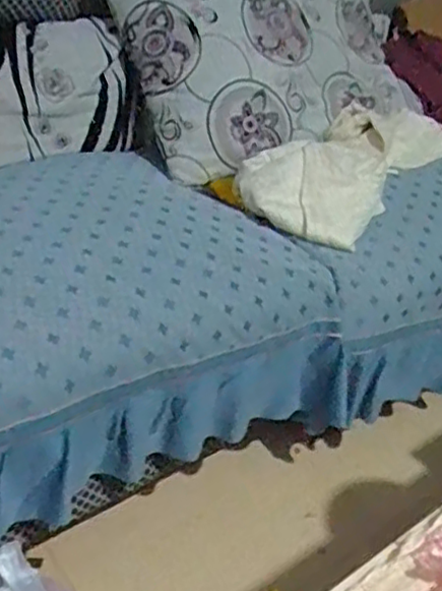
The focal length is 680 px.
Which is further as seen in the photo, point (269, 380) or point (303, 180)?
point (303, 180)

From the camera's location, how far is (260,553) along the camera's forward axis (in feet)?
3.858

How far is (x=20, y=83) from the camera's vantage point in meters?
1.335

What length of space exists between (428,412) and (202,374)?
2.265 feet

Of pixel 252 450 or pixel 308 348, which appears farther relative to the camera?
pixel 252 450

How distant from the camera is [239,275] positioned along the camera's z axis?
1.118m

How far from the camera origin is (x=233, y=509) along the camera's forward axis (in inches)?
49.23

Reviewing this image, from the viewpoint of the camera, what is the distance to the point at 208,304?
104.8 cm

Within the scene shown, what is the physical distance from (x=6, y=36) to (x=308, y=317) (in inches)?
31.02

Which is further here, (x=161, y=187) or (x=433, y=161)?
(x=433, y=161)

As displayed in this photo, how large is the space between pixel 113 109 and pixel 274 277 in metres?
0.576

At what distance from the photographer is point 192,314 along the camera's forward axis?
3.359 ft

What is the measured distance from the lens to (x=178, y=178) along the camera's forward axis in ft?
4.647

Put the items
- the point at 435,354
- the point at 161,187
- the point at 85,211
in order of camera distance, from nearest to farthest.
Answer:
the point at 85,211 < the point at 161,187 < the point at 435,354

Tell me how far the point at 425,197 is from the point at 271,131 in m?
0.353

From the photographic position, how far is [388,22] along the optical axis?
2.027 meters

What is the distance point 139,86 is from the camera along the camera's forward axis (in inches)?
56.86

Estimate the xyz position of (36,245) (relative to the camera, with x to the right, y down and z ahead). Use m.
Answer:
(-0.277, -0.075, 1.040)

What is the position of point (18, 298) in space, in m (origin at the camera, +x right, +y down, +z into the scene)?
(-0.271, 0.004, 0.935)

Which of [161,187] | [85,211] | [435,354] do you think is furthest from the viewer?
[435,354]

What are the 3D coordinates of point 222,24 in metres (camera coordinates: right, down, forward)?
(0.002, -0.564, 1.418)

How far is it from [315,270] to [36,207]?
48.8 centimetres

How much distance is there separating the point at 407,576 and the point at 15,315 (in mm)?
591
